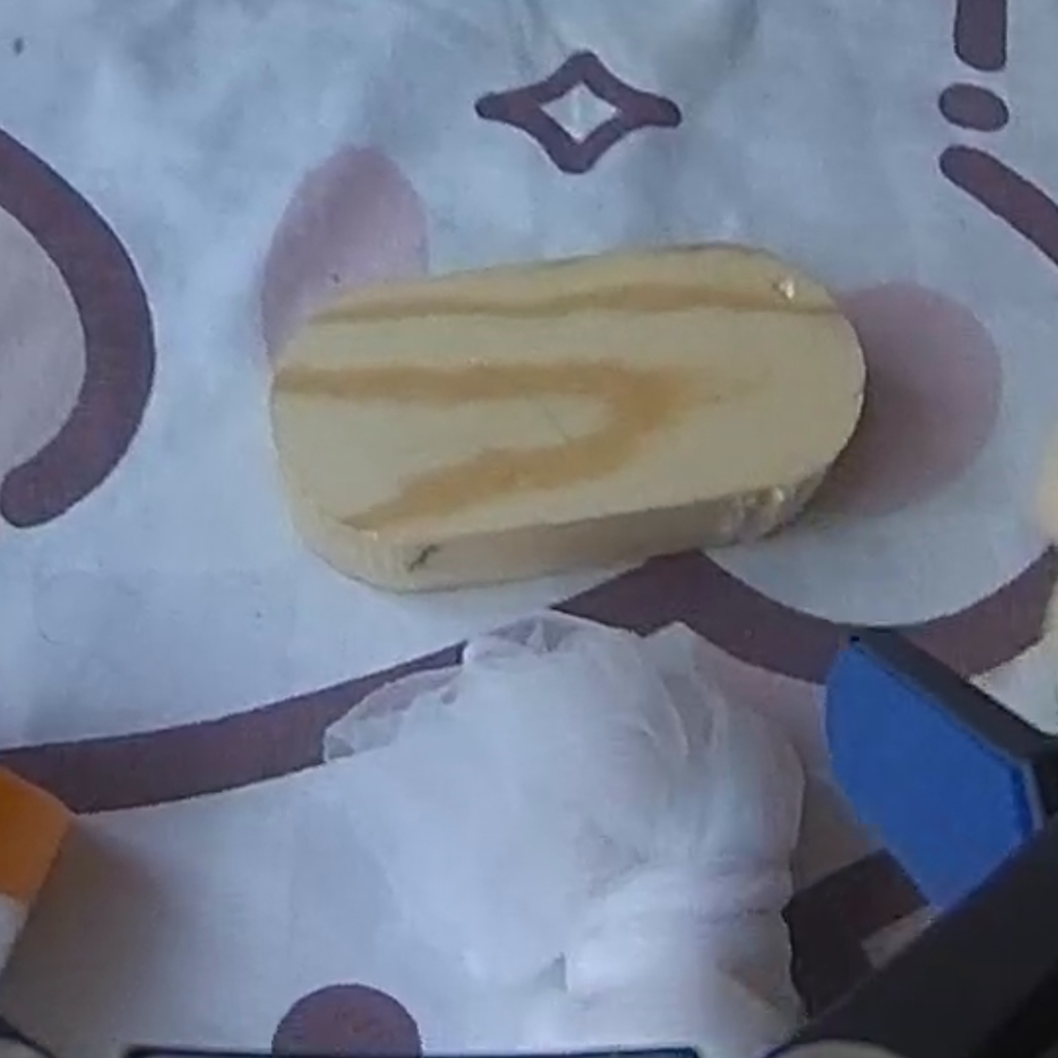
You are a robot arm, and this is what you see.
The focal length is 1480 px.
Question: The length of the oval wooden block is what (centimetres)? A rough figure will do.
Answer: 9 cm.

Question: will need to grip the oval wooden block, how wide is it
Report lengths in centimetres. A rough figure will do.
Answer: 5 cm.

